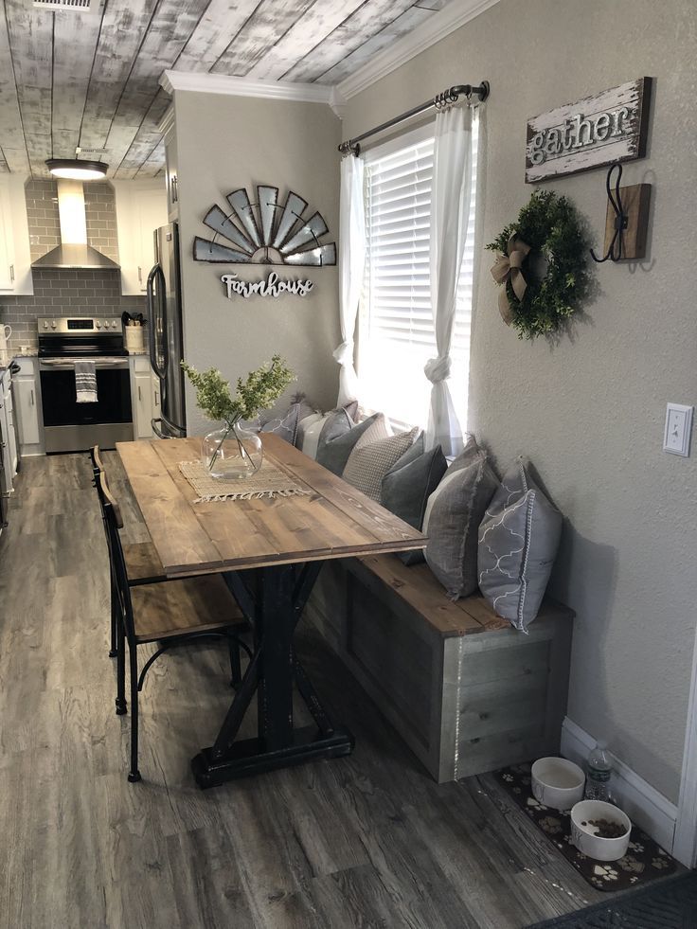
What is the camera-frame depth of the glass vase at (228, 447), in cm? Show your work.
Opposite edges: (201, 451), (262, 451)
True span across the line of sight: about 23.5 cm
Span in pixels = 262 - 201 = 61 px
Focal length: about 780 px
Distance = focal length * true span / span in pixels = 780 * 23.5 / 61 = 300.5 cm
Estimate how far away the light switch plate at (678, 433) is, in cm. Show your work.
Opposite edges: (680, 404), (675, 455)
True span across the line of sight: about 13.4 cm
Span in pixels = sqrt((680 - 675)^2 + (455 - 404)^2) = 51 px
Distance = focal length * true span / span in pixels = 780 * 13.4 / 51 = 204.9 cm
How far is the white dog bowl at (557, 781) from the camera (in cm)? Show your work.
Opposite edges: (558, 757), (558, 811)
True span across the line of sight: about 16.7 cm
Span in pixels = 811 - 757 = 54 px
Distance = focal length * true span / span in pixels = 780 * 16.7 / 54 = 241.2 cm
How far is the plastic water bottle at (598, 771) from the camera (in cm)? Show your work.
Opposite edges: (599, 742), (597, 800)
True span across the line of sight: about 17.1 cm
Span in pixels = sqrt((599 - 597)^2 + (800 - 742)^2) = 58 px
Distance = focal length * true span / span in pixels = 780 * 17.1 / 58 = 230.0 cm
